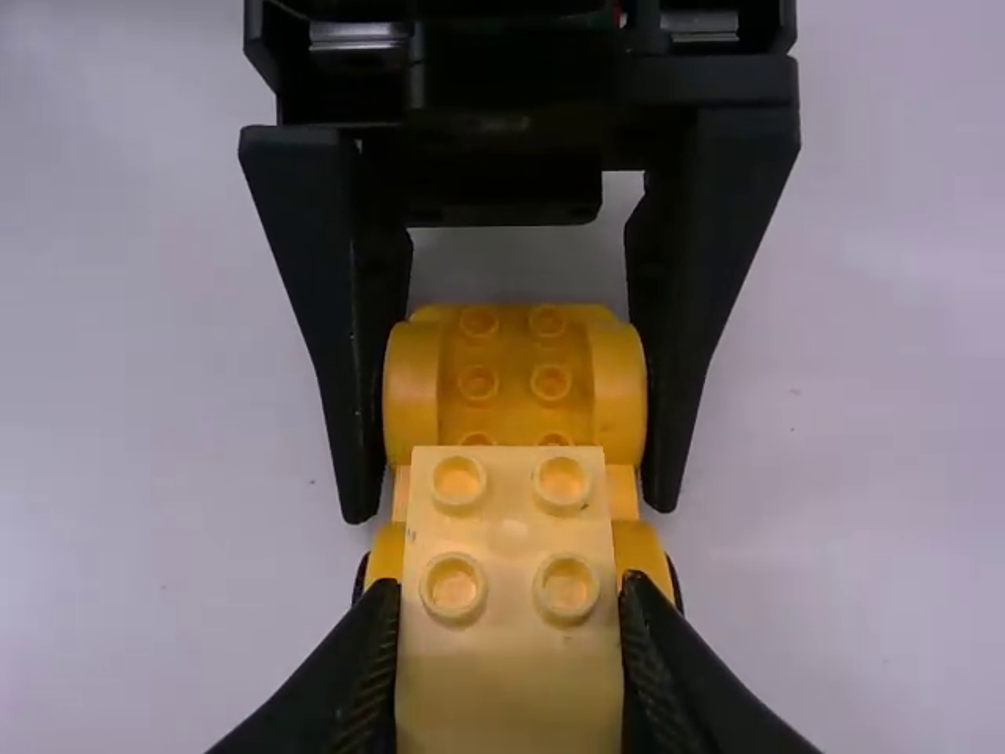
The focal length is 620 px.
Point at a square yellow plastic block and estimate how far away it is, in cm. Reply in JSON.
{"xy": [507, 640], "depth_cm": 8.5}
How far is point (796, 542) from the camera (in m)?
0.14
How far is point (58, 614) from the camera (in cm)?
13.4
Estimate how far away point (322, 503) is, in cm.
14.8
